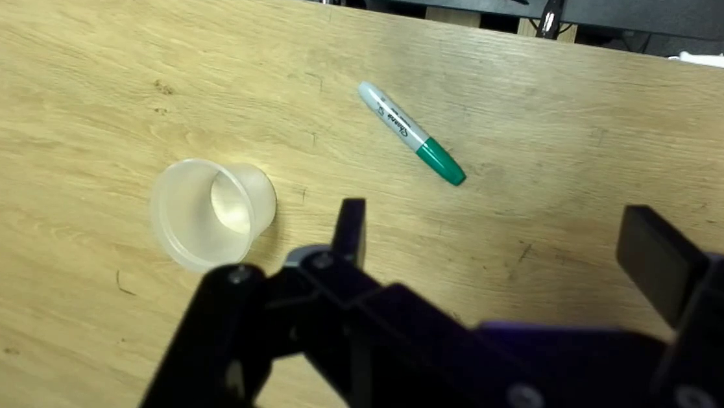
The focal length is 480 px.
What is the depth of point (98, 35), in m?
0.55
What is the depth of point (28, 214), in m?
0.62
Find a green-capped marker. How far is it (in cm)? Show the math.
Pixel: (410, 133)
Endpoints: (360, 84), (462, 182)
Apparent span = √((462 − 360)² + (182 − 84)²) = 141 px
Real span ≈ 13.9 cm
Distance from the camera = focal length × real span / apparent span = 480 × 13.9 / 141 = 47.3 cm
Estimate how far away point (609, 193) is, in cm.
44.1
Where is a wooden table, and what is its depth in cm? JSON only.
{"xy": [624, 134], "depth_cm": 42.9}
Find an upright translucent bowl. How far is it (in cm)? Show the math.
Pixel: (193, 219)
Endpoints: (149, 210), (270, 223)
Apparent span = √((270 − 149)² + (223 − 210)²) = 122 px
Real span ≈ 12.0 cm
Distance from the camera = focal length × real span / apparent span = 480 × 12.0 / 122 = 47.2 cm
